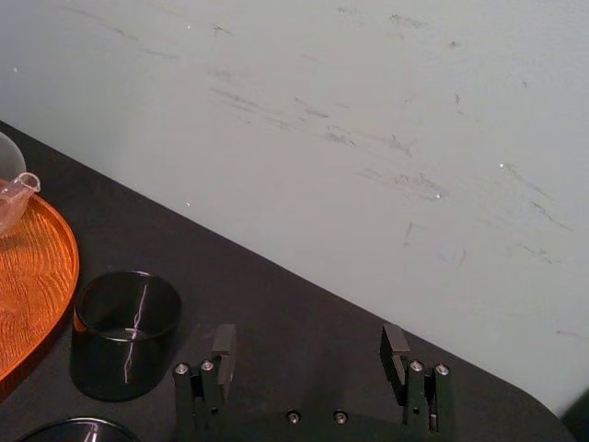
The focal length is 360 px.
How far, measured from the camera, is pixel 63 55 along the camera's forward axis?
0.445 m

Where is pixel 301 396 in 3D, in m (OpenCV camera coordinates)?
(0.004, 0.136, 0.290)

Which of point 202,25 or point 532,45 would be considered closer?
point 532,45

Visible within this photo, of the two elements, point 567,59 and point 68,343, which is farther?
point 567,59

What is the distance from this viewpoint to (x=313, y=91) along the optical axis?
0.375 metres

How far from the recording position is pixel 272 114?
1.296ft

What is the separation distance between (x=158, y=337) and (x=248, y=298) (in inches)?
5.86

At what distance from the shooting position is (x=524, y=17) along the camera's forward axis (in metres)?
0.307

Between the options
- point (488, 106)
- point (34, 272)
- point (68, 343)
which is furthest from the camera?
point (488, 106)

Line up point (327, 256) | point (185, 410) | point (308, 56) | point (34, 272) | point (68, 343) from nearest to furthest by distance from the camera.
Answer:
point (185, 410) → point (68, 343) → point (34, 272) → point (308, 56) → point (327, 256)

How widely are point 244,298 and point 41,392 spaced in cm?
18.0

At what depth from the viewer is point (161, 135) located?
1.448ft

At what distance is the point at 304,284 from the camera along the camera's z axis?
426 millimetres

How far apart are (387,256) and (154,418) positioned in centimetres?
28.0

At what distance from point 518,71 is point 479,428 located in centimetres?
32.6

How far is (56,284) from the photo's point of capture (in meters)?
0.292

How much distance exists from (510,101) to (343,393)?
302mm

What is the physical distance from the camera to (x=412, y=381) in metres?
0.147

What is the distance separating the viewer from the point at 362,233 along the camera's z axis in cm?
41.1

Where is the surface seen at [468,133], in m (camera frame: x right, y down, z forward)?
(0.166, -0.091, 0.348)

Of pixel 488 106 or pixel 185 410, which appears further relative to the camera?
pixel 488 106

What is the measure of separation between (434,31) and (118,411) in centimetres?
39.5

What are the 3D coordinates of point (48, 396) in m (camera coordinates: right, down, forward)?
(-0.155, 0.106, 0.224)
